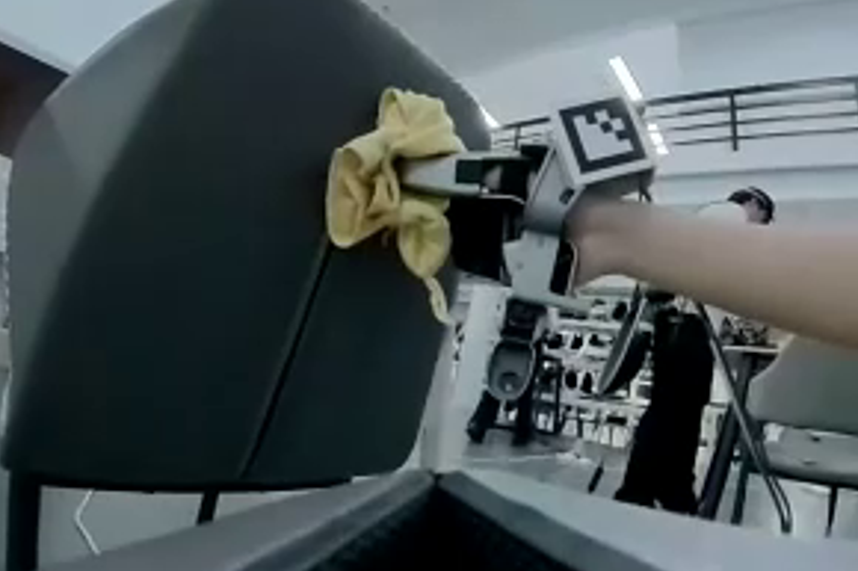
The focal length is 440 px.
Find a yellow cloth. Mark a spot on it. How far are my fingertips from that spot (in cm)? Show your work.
Where the fingertips would meet: pixel (467, 463), depth: about 11.0 cm
Yellow cloth: pixel (368, 205), depth: about 31.7 cm
Forward = object depth - fingertip depth = 31.7 - 11.0 = 20.7 cm
Right of the fingertips: about -5.7 cm
Down from the fingertips: about -9.2 cm
Straight-line distance = sqrt(forward^2 + right^2 + down^2) = sqrt(20.7^2 + (-5.7)^2 + (-9.2)^2) = 23.4 cm
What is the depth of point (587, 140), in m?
0.286
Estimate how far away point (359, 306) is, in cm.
39.7
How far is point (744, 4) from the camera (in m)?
4.324
